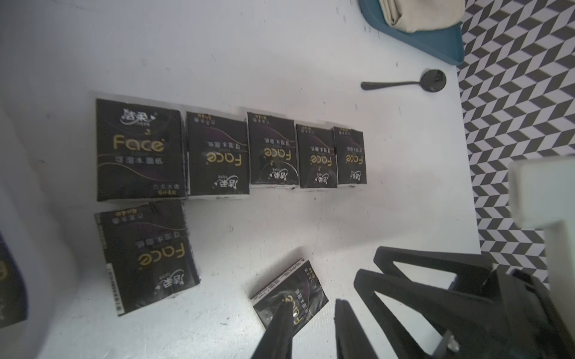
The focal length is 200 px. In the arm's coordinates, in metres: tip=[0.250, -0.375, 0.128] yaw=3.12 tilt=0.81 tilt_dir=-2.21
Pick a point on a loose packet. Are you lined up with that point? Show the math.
Loose packet: at (291, 292)
Going straight down, the gripper lands at: (235, 261)
Gap right in the image ≈ 0.047 m
Gap up in the image ≈ -0.027 m
Image right, in the arm's axes = (cos(yaw), sin(yaw)) = (cos(3.12), sin(3.12)) = (-1.000, 0.022)
Image up, in the arm's axes = (-sin(yaw), cos(yaw)) = (-0.022, -1.000)
Move = gap right × image right + gap up × image up = 0.047 × (-1.000, 0.022) + (-0.027) × (-0.022, -1.000) = (-0.046, 0.028) m
New position = tip + move = (0.250, -0.375) + (-0.046, 0.028) = (0.204, -0.347) m
Length of the move = √((-0.046)² + 0.028²) = 0.054 m
Lined up (within 0.02 m)? 0.054 ≥ 0.02, so no
